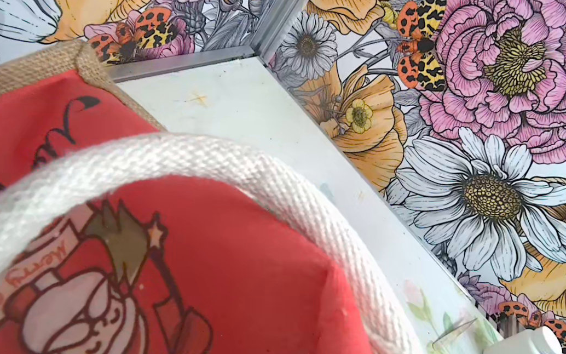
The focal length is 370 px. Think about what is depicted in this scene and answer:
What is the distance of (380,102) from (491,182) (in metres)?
0.254

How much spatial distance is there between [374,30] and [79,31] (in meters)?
0.469

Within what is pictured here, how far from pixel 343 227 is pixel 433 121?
0.633 metres

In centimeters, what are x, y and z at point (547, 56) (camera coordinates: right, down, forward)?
(42.3, -18.0, 54.3)

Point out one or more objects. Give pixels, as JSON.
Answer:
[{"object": "white rope handle", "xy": [208, 158]}]

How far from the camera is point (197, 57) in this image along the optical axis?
0.642m

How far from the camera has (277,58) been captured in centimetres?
79.5

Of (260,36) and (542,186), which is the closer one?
(542,186)

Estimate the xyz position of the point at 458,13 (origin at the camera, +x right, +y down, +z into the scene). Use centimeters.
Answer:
(29.7, -25.7, 58.8)

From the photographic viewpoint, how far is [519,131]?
599mm

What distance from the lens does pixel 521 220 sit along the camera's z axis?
2.114 ft

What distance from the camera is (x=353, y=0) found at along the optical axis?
67.2cm

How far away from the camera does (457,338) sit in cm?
56.8

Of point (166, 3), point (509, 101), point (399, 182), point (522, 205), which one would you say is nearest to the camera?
point (166, 3)

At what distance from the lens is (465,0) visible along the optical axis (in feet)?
1.897

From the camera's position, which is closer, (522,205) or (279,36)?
(522,205)

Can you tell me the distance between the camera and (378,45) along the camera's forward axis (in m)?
0.675

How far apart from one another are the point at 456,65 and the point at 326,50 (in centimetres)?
25.1
